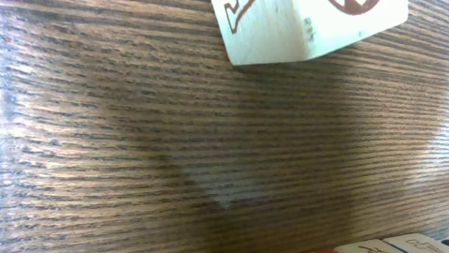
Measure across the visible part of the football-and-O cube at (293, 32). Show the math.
Actual span ~ 3.4 cm
Opposite edges: (222, 32), (378, 32)
Span in pixels = 378 - 222 = 156 px
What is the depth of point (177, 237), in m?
0.08
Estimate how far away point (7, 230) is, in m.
0.06
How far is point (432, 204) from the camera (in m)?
0.15
